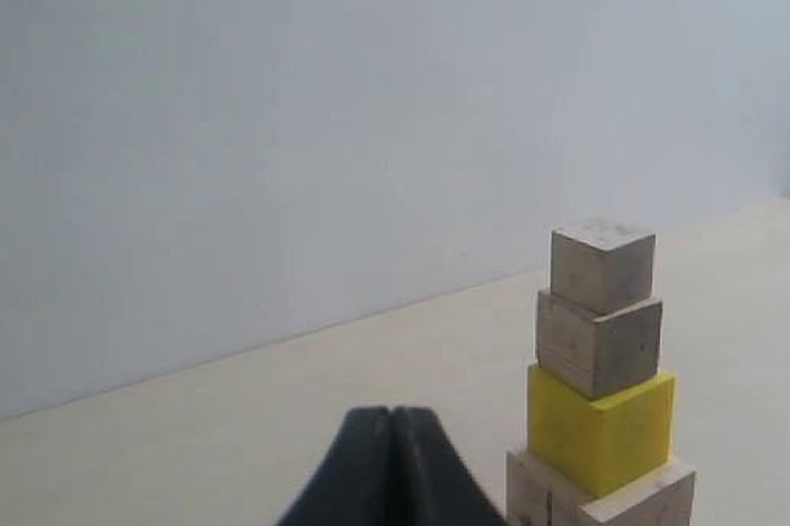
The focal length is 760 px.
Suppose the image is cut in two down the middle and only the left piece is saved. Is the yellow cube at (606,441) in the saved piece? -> no
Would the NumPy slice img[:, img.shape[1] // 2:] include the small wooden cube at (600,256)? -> yes
